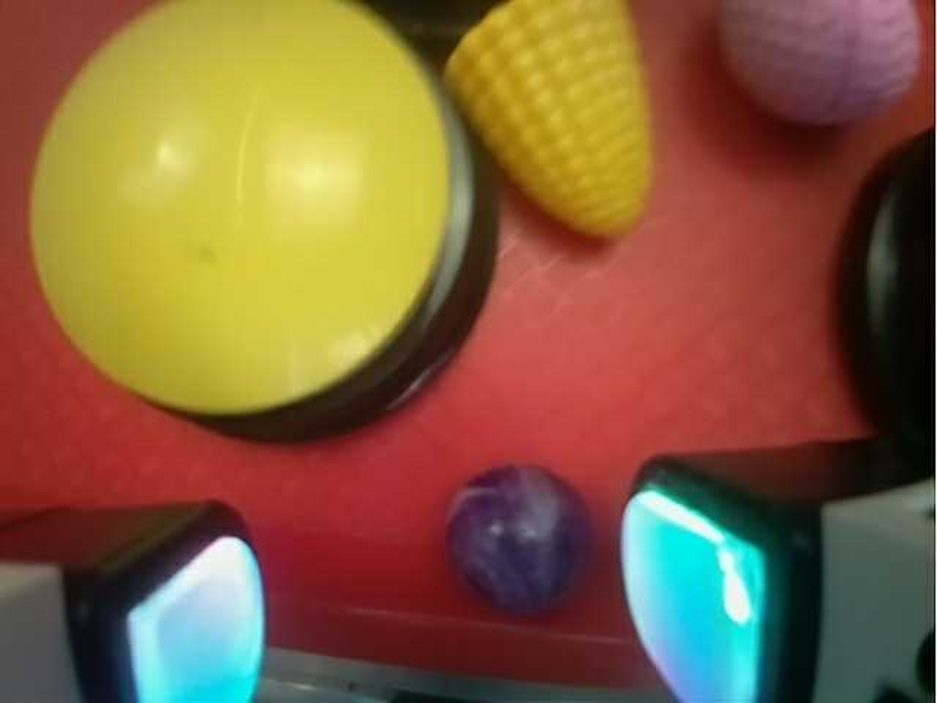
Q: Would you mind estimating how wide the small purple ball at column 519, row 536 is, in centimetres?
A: 2.5 cm
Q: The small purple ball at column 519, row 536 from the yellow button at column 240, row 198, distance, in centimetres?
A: 6.7 cm
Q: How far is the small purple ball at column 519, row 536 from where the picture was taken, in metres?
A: 0.078 m
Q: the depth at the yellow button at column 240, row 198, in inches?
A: 2.7 in
